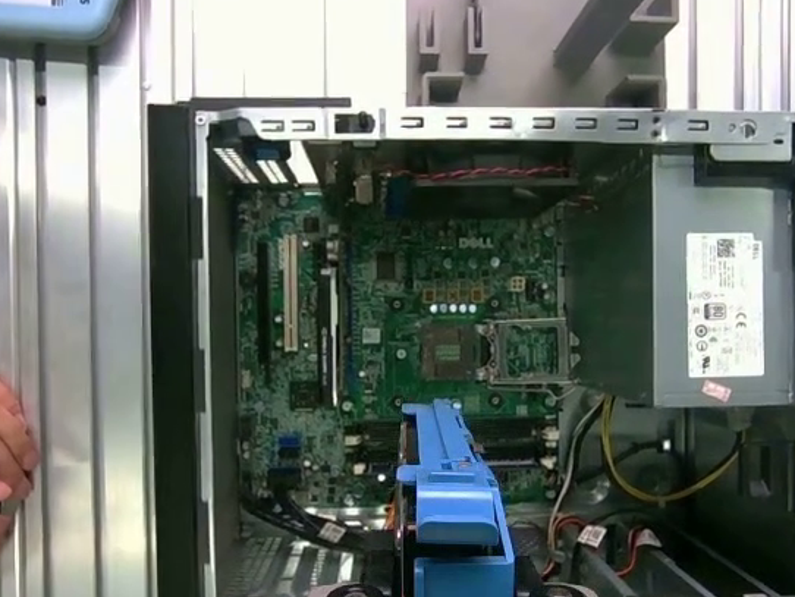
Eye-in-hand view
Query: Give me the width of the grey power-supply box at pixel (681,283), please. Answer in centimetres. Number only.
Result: 15.1
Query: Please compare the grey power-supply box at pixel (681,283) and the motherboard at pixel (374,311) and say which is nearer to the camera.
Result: grey power-supply box
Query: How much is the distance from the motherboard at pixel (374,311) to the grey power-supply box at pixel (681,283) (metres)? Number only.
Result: 0.218
